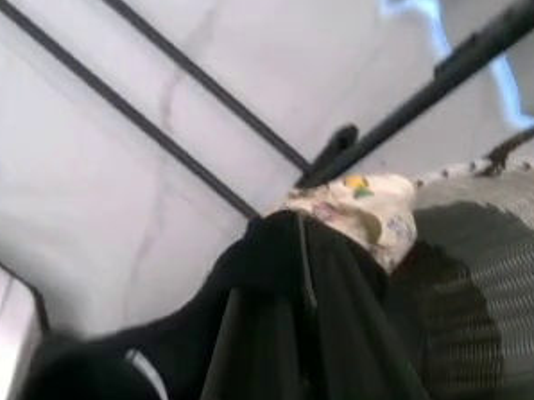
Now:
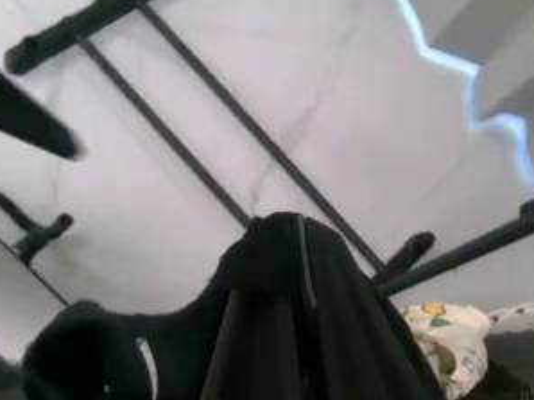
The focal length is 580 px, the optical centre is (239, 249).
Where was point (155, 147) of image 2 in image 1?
[48, 68]
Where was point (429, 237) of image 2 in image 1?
[352, 131]
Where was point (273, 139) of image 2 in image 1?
[176, 46]
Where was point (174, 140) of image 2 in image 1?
[68, 58]
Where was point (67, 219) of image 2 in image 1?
out of view
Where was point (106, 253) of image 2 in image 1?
[12, 189]
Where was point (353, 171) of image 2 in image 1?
[266, 71]
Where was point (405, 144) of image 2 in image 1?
[317, 37]
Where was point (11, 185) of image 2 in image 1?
out of view
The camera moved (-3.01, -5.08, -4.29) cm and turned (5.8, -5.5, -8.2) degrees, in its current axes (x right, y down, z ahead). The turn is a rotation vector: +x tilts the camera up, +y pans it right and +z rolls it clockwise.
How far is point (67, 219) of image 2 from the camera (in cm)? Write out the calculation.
In image 1: out of view, so can't triangulate
Estimated depth ≈ 80.9 cm
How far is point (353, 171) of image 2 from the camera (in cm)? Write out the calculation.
In image 1: (266, 71)
Lens distortion: small
Without the rotation = (266, 71) rotated by (-5.8, 5.5, 8.2) degrees = (341, 141)
Parallax in y = 141 - 171 = -30 px
Pixels from centre = 141 - 249 = -108 px
Depth = (focal length × move down - pixels from centre × move ahead) / parallax = (580 × (-5.08) - (-108) × (-4.29)) / (-30) = (-2946.4 - 463.32) / (-30) = -3409.72 / (-30) = 113.7 cm
